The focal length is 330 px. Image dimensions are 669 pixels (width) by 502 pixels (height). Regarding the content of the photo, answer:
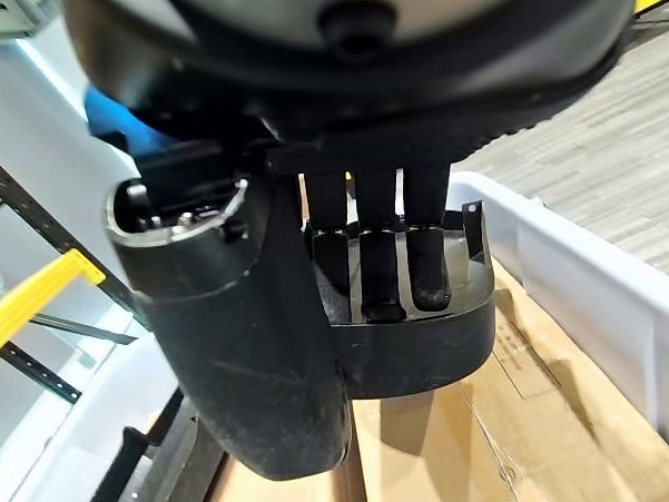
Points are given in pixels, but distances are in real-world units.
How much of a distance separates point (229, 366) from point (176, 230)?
33 mm

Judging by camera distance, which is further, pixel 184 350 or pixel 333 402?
pixel 333 402

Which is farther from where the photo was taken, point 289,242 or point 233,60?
point 289,242

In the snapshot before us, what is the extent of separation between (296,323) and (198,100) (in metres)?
0.05

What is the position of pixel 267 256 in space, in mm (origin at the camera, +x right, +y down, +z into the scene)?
(-13, 1, 64)

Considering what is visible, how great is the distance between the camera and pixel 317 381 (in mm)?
84

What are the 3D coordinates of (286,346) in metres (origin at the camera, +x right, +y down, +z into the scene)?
(-0.011, 0.022, 0.074)

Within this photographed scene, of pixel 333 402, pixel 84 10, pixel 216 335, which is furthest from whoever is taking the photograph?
pixel 333 402

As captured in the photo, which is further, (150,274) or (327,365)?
(327,365)

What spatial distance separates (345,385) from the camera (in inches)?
4.16

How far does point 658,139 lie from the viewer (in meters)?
1.04

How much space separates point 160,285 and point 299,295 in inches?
1.13

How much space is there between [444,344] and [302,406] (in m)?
0.05

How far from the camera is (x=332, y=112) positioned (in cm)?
5.3

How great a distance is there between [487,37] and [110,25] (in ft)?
0.17

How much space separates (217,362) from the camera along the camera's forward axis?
0.228 feet

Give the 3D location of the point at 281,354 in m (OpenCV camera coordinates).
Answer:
(-0.012, 0.023, 0.074)

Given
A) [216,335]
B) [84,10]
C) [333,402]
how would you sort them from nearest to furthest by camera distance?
[84,10]
[216,335]
[333,402]

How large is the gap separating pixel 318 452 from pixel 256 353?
0.04 meters

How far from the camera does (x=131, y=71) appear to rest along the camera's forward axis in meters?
0.05

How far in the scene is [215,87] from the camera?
0.164ft

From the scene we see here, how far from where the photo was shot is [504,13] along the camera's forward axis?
0.04 m

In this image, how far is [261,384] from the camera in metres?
0.07
